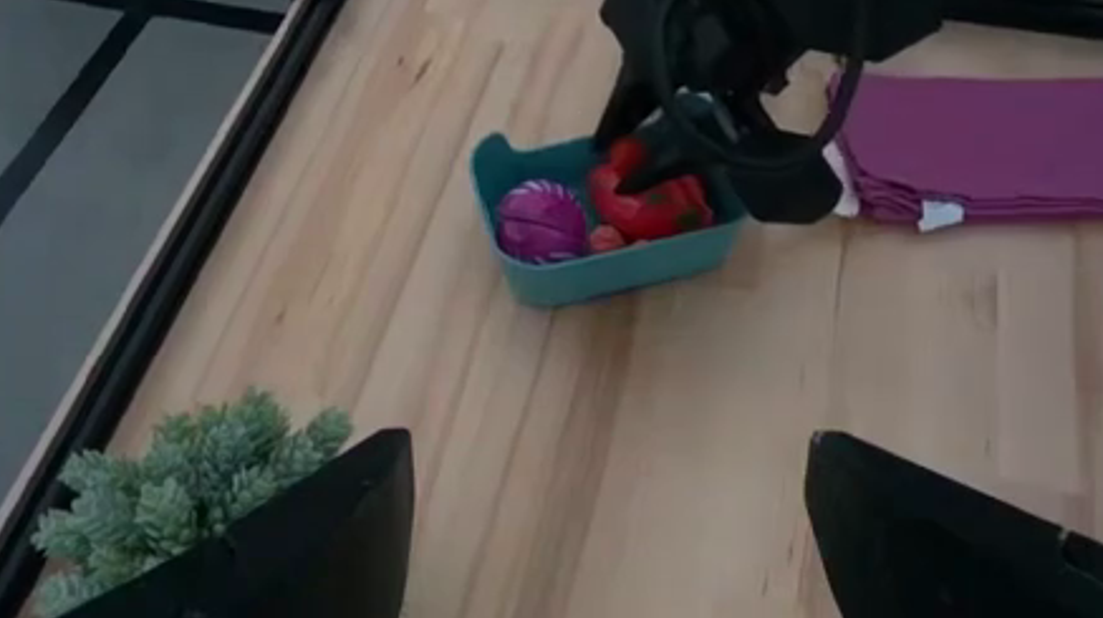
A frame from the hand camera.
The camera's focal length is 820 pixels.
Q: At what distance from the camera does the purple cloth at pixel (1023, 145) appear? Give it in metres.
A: The camera is 0.522 m from the purple cloth at pixel (1023, 145).
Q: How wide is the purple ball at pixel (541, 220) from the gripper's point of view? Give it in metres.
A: Around 0.052 m across.
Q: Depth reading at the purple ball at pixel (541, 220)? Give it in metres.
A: Close to 0.464 m.
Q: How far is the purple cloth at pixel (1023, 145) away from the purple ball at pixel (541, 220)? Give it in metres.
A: approx 0.321 m
